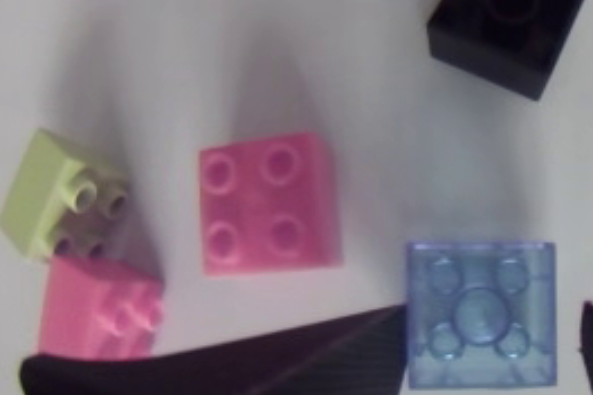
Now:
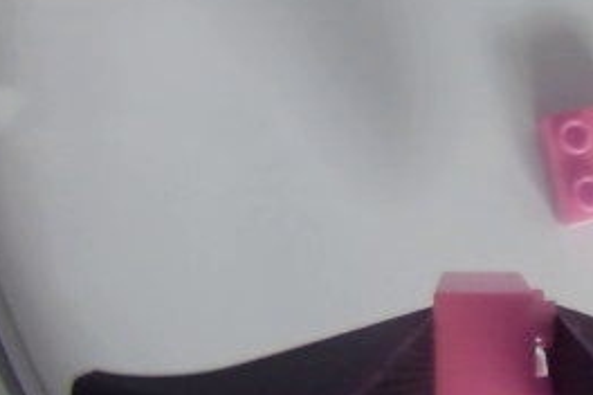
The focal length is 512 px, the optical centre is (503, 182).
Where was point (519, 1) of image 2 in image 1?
[245, 17]
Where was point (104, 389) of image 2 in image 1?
on the gripper
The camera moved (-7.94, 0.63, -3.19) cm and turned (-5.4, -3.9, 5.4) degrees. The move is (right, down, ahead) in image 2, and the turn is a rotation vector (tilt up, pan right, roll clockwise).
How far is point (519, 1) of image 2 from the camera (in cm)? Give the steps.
In image 1: (245, 17)
Lens distortion: too large to triangulate
Depth: about 16.7 cm
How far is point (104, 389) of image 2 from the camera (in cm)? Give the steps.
In image 1: it moves with the camera, so can't triangulate
Depth: about 3.7 cm
